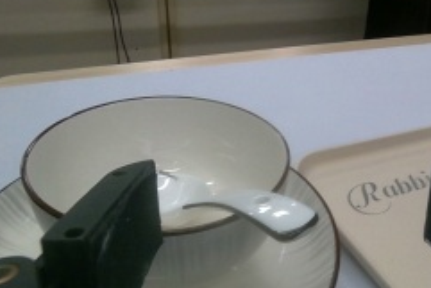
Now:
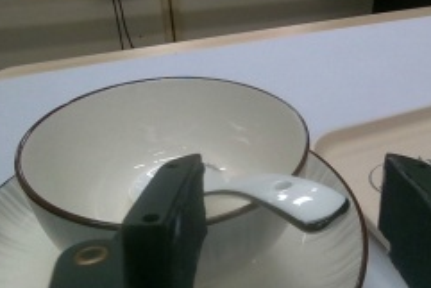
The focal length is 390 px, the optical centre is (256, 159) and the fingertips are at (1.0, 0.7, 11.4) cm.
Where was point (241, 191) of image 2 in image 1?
[226, 204]
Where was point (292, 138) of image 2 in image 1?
[273, 157]
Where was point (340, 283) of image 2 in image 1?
out of view
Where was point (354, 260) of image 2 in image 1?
[328, 271]
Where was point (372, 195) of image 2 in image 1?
[348, 213]
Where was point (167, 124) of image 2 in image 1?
[162, 139]
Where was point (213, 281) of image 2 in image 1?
[196, 286]
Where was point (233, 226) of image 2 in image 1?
[216, 235]
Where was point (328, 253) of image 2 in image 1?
[306, 263]
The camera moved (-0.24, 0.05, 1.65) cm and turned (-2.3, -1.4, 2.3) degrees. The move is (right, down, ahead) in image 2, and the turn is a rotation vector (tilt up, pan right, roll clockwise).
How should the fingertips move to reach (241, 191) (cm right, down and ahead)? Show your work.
Same point in image 1: (226, 204)
Lens distortion: small
Corrected for the turn = (226, 204) rotated by (2.3, 1.4, -2.3) degrees = (237, 189)
Disparity in x = 237 - 241 = -4 px, too small to triangulate
Depth ≈ 12.9 cm
Right of the camera = (x - centre x) × depth / focal length = (241 - 256) × 12.9 / 390 = -0.5 cm
Down from the camera = (y - centre y) × depth / focal length = (191 - 159) × 12.9 / 390 = 1.1 cm
Offset = (right, down, depth) - fingertips = (-0.5, 1.1, 12.9) - (1.0, 0.7, 11.4) = (-1.5, 0.4, 1.5) cm
Between the fingers? maybe
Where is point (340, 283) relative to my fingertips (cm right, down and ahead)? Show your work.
Same point in image 1: out of view, so can't triangulate
Depth ≈ 16.0 cm
Right of the camera = (x - centre x) × depth / focal length = (340 - 256) × 16.0 / 390 = 3.4 cm
Down from the camera = (y - centre y) × depth / focal length = (283 - 159) × 16.0 / 390 = 5.1 cm
Offset = (right, down, depth) - fingertips = (3.4, 5.1, 16.0) - (1.0, 0.7, 11.4) = (2.4, 4.4, 4.6) cm
Between the fingers? no
